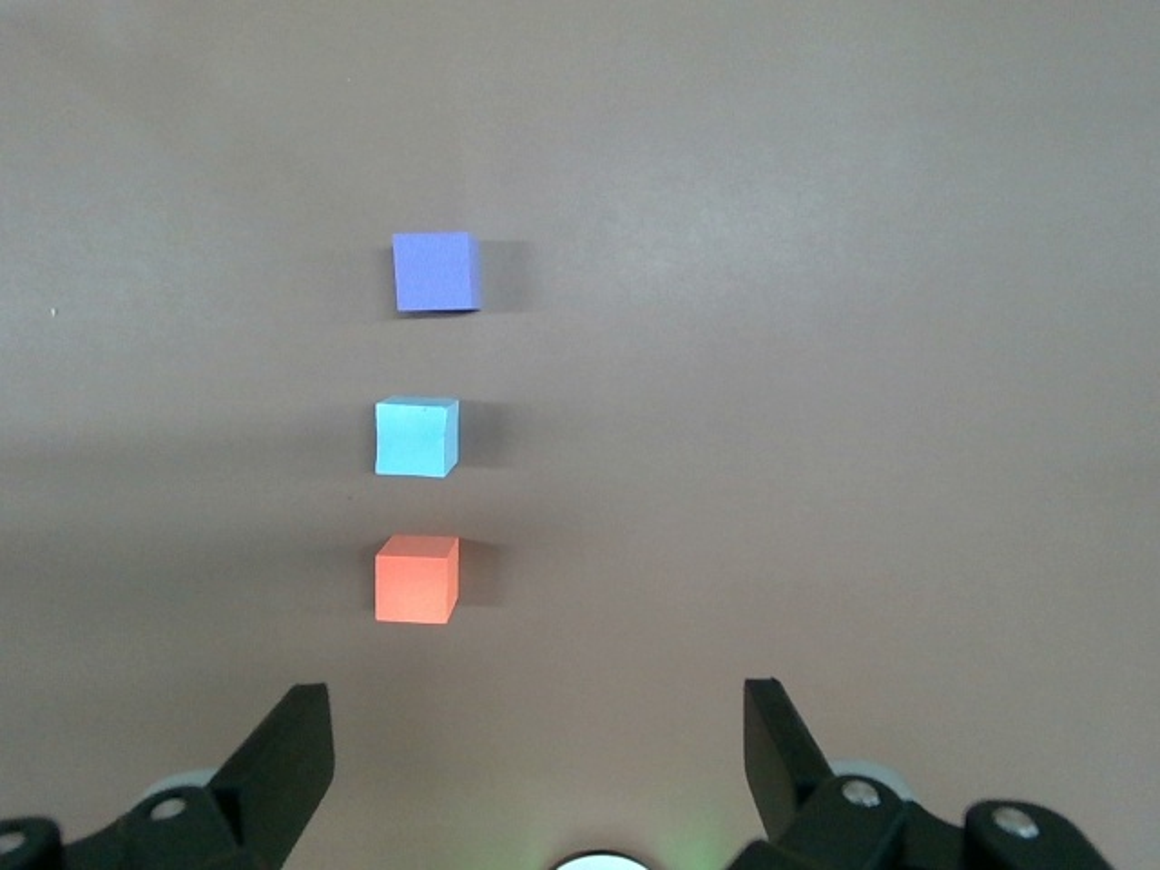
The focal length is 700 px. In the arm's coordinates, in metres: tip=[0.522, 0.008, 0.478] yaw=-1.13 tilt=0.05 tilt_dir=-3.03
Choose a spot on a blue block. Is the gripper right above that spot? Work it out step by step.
Blue block: at (417, 439)
Spot straight below the gripper: (576, 416)
Offset right in the picture ≈ -0.129 m
Offset up in the picture ≈ -0.009 m
Picture right, in the arm's axes = (cos(yaw), sin(yaw)) = (cos(-1.13), sin(-1.13)) = (0.427, -0.904)
Picture up, in the arm's axes = (-sin(yaw), cos(yaw)) = (0.904, 0.427)
Move = offset right * picture right + offset up * picture up = -0.129 * (0.427, -0.904) + (-0.009) * (0.904, 0.427) = (-0.063, 0.113) m
Goal = tip + move = (0.522, 0.008) + (-0.063, 0.113) = (0.459, 0.121) m
Distance to move = sqrt((-0.063)^2 + 0.113^2) = 0.129 m
Lined up (within 0.02 m)? 0.129 >= 0.02, so no
